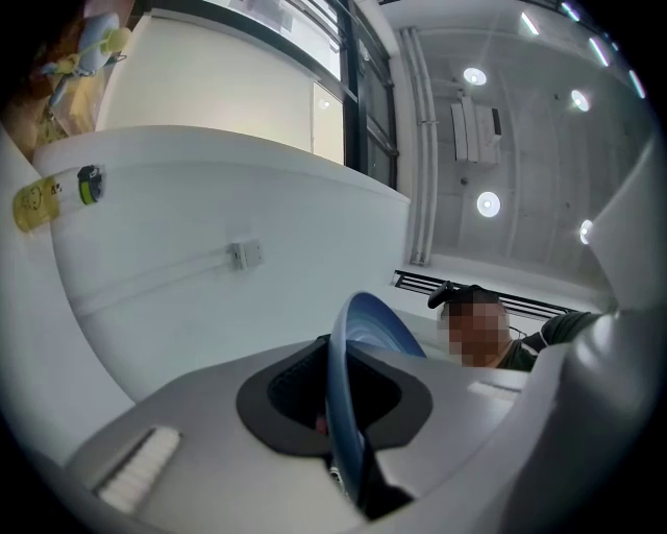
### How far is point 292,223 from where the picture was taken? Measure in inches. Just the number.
24.2

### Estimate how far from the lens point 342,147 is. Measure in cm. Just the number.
132.3

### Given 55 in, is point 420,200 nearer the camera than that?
no

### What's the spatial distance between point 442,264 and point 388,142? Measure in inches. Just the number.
109.4

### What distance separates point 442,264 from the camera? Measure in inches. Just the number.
123.6

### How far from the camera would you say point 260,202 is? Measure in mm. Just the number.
478

